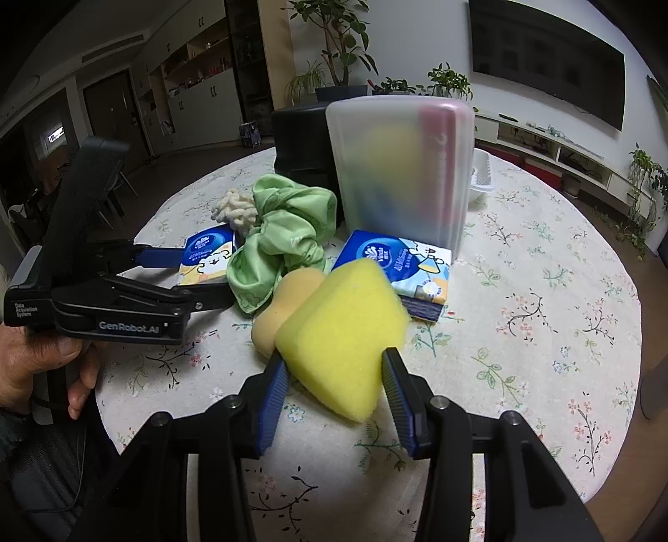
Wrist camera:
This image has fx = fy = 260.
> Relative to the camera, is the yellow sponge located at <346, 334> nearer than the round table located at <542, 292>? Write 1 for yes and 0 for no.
1
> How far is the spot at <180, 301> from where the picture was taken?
5.0 inches
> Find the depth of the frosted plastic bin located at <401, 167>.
5.9 inches
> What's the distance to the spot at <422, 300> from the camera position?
5.6 inches
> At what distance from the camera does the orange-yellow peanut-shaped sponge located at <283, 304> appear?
5.0 inches
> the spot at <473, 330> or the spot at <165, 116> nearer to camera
the spot at <473, 330>
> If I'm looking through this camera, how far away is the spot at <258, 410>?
2.9 inches
